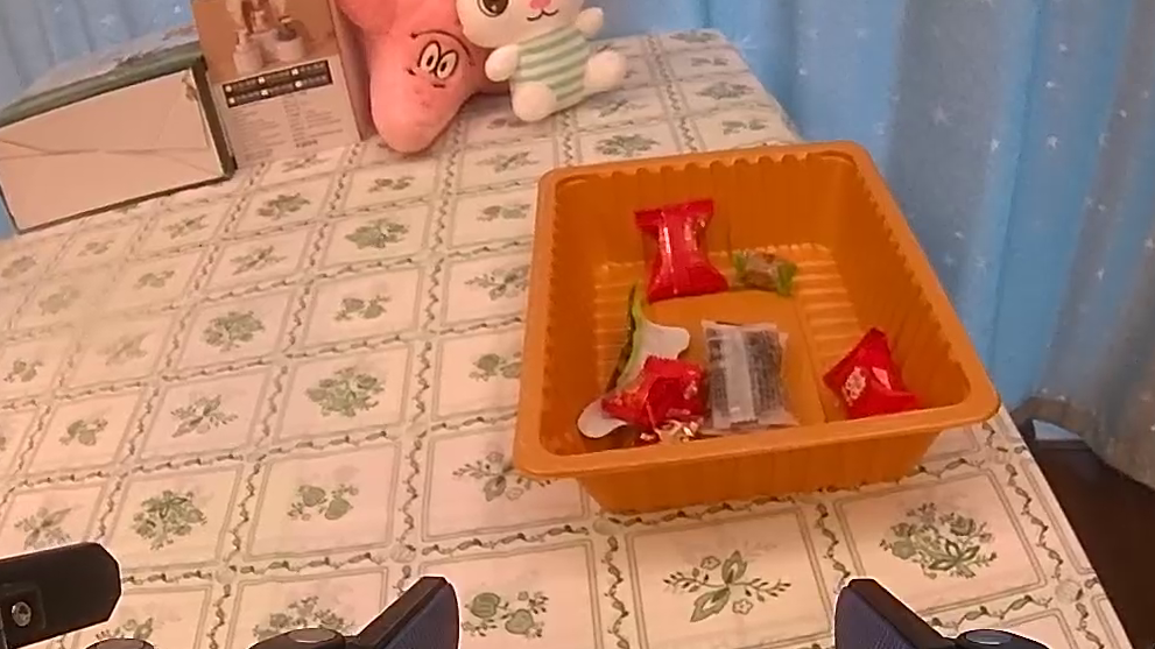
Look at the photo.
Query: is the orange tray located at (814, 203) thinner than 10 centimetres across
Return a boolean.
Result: False
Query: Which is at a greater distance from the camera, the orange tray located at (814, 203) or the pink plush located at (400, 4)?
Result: Farther: the pink plush
